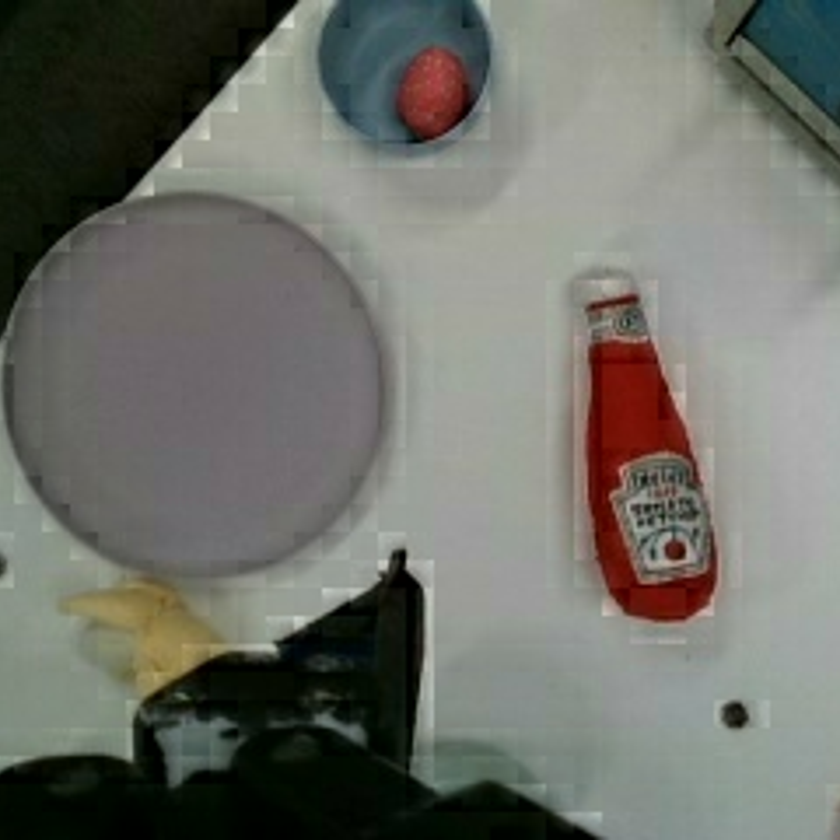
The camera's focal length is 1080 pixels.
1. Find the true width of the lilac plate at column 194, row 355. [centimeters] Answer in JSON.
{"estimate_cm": 22}
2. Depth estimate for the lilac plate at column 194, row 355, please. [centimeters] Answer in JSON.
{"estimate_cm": 63}
